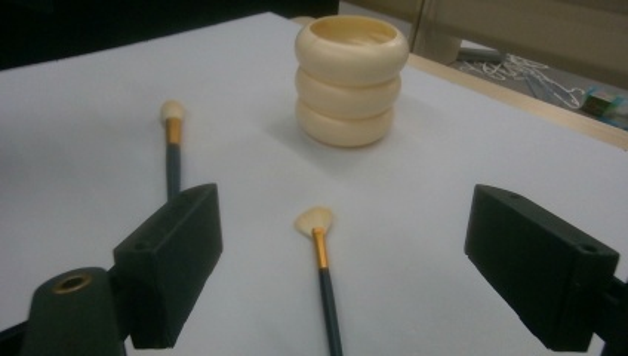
Query: Along the viewing direction, how far away is the surface at (x=406, y=297)? In m, please.
Result: About 0.204 metres
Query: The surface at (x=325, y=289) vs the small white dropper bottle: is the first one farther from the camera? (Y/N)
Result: I'd need a view that shows the small white dropper bottle, and this one doesn't.
Query: Which object lies further away from the lens, the surface at (x=465, y=100) or the holder?
Result: The surface at (x=465, y=100)
